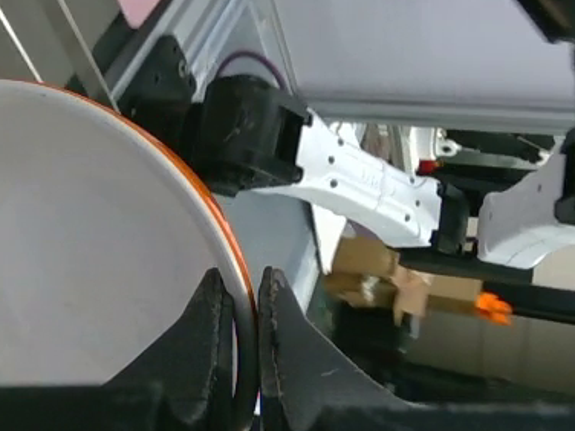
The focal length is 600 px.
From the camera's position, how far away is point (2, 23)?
1.205 ft

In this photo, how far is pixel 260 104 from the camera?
0.432 metres

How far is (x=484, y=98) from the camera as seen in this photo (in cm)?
76.9

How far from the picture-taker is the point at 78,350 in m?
0.174

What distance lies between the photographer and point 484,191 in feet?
1.998

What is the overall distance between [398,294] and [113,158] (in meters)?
3.623

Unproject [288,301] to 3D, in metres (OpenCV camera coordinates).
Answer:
(0.000, 0.017, 0.117)

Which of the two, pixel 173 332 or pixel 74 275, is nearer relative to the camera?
pixel 173 332

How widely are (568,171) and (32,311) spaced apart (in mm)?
361

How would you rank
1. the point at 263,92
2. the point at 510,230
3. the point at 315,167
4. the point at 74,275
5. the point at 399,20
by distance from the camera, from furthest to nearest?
1. the point at 399,20
2. the point at 510,230
3. the point at 315,167
4. the point at 263,92
5. the point at 74,275

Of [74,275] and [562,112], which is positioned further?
[562,112]

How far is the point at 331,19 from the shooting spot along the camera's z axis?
741mm

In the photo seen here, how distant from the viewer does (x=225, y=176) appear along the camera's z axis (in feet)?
1.432

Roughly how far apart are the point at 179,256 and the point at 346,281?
140.78 inches

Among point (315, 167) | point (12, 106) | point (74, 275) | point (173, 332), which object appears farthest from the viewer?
point (315, 167)

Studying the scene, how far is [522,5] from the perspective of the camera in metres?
0.273

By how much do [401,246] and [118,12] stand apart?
1.112ft

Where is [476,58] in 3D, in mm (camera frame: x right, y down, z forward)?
(224, -187, 725)

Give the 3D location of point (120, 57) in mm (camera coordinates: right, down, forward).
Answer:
(-139, -131, 484)

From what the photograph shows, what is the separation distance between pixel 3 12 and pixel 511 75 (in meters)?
0.577

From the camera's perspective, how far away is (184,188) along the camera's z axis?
0.121m

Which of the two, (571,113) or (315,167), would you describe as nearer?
(315,167)

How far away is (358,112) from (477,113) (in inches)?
6.10
